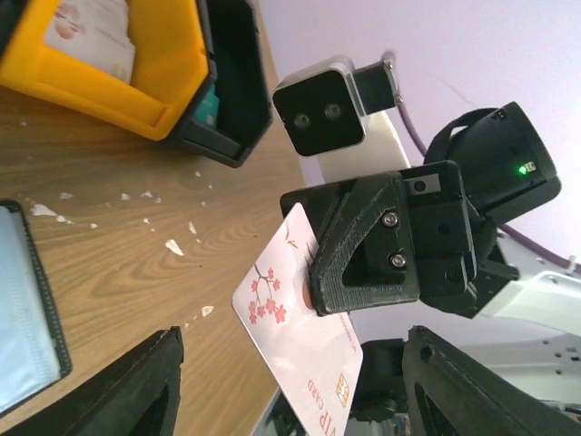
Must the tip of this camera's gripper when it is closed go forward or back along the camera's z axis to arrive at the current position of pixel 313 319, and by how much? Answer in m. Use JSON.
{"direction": "forward", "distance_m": 0.033}

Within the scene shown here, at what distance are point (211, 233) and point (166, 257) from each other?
0.240ft

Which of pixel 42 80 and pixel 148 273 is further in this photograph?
pixel 148 273

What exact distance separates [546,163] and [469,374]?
0.202 metres

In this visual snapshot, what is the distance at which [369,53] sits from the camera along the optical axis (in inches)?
26.08

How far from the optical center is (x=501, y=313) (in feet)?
0.996

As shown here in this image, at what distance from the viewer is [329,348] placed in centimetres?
13.6

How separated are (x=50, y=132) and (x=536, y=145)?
0.996ft

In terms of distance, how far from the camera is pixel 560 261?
1.048 feet

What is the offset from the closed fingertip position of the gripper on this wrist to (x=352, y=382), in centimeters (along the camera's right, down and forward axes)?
(2.6, 3.4, 5.5)

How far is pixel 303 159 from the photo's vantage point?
707 mm

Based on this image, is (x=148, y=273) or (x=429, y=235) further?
(x=148, y=273)

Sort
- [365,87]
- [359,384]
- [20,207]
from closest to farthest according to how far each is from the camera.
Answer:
[365,87] < [20,207] < [359,384]

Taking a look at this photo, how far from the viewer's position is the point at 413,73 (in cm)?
64.2

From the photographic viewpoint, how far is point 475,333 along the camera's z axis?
0.676 m

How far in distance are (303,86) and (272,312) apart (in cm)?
11.8

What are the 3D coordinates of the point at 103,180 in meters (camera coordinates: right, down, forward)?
(-0.135, -0.030, 0.259)

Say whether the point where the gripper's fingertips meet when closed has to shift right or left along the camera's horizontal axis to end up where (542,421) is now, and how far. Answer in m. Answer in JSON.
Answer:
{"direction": "right", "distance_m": 0.037}

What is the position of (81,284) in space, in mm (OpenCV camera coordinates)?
(-133, 40, 227)

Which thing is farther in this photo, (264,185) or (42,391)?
(264,185)

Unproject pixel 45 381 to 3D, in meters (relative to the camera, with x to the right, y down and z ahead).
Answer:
(-0.127, 0.083, 0.184)

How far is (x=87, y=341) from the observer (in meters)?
0.223

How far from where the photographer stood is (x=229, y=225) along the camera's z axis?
409 mm

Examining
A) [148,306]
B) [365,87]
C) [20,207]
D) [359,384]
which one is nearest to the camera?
[365,87]

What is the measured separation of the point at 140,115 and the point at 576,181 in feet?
2.152

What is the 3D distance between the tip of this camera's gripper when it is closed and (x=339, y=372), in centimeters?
5.5

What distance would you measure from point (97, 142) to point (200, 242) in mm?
132
